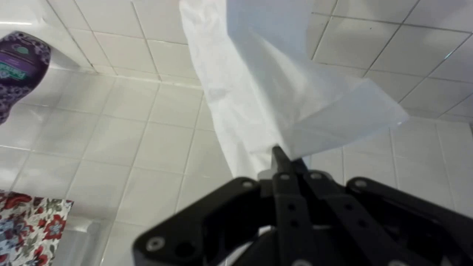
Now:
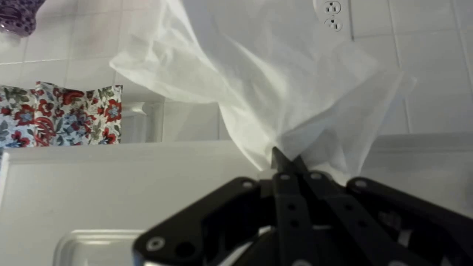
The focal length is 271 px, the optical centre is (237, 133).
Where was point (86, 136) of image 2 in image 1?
[17, 248]
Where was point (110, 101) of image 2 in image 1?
[55, 216]
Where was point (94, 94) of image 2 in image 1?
[42, 203]
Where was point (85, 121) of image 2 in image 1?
[22, 231]
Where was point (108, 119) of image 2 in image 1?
[46, 236]
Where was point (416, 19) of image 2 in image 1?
hidden
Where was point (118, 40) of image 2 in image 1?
[87, 143]
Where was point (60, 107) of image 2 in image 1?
[0, 211]
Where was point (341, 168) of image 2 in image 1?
out of view
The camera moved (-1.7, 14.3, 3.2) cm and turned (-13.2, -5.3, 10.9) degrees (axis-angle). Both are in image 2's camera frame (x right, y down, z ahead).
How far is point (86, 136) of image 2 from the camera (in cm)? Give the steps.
Same point in image 1: (17, 248)
Lens distortion: small
With the camera's turn undone = (17, 248) rotated by (13.2, 5.3, -10.9) degrees = (86, 207)
Disparity in y = 207 − 136 = 71 px
Pixels from centre = 207 − 133 = 74 px
Depth = (focal length × move down − pixels from centre × move ahead) / disparity = (271 × 14.3 − 74 × 3.2) / 71 = (3875.3 − 236.8) / 71 = 3638.5 / 71 = 51.2 cm
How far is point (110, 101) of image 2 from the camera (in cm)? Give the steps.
Same point in image 1: (55, 216)
Lens distortion: small
With the camera's turn undone = (55, 216) rotated by (13.2, 5.3, -10.9) degrees = (109, 176)
Disparity in y = 176 − 101 = 75 px
Pixels from centre = 176 − 133 = 43 px
Depth = (focal length × move down − pixels from centre × move ahead) / disparity = (271 × 14.3 − 43 × 3.2) / 75 = (3875.3 − 137.6) / 75 = 3737.7 / 75 = 49.8 cm
